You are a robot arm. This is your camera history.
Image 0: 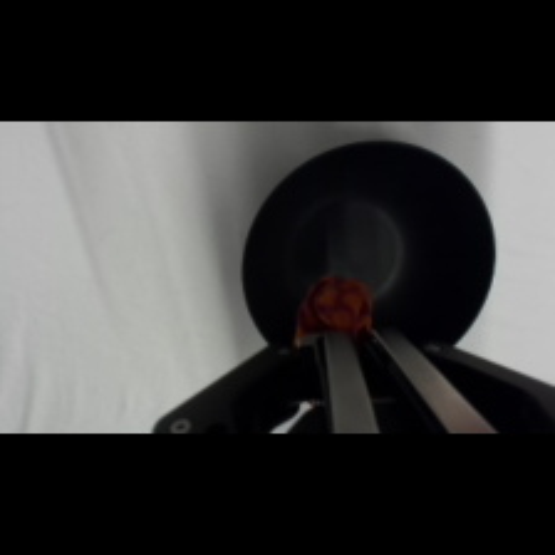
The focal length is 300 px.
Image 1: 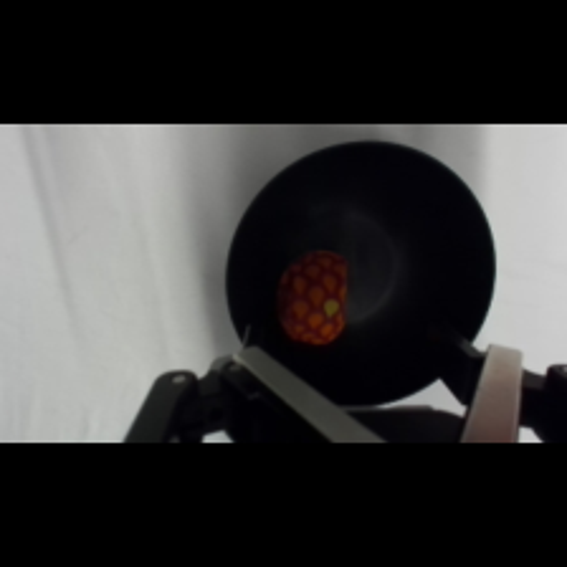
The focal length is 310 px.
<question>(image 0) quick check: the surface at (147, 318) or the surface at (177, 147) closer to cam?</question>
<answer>The surface at (177, 147)</answer>
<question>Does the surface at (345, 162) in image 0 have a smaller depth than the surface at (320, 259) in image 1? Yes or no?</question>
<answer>Yes</answer>
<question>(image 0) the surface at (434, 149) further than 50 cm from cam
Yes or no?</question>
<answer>No</answer>
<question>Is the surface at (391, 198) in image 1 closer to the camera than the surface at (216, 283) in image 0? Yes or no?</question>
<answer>Yes</answer>
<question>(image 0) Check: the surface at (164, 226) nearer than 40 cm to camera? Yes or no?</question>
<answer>Yes</answer>
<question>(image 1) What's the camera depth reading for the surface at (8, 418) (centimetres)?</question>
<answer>26.5 cm</answer>
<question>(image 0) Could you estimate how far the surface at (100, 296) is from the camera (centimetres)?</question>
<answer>27.0 cm</answer>
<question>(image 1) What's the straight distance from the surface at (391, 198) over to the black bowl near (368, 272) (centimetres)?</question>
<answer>6.0 cm</answer>
